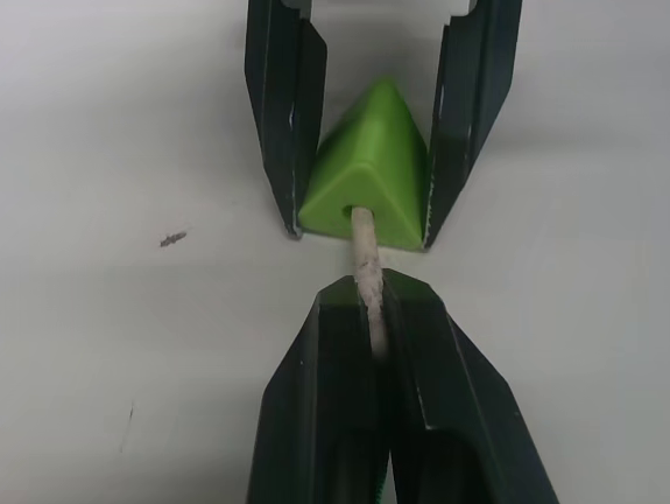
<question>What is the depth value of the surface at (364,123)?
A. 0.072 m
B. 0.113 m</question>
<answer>B</answer>
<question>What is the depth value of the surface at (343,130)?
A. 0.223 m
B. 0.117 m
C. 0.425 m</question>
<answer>B</answer>
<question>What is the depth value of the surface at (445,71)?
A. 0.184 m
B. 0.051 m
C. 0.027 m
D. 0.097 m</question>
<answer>D</answer>
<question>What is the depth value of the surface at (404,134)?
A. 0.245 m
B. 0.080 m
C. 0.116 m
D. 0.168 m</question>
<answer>C</answer>
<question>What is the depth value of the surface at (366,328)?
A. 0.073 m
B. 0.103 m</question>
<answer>A</answer>
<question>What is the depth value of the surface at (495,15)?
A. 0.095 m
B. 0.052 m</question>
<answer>A</answer>
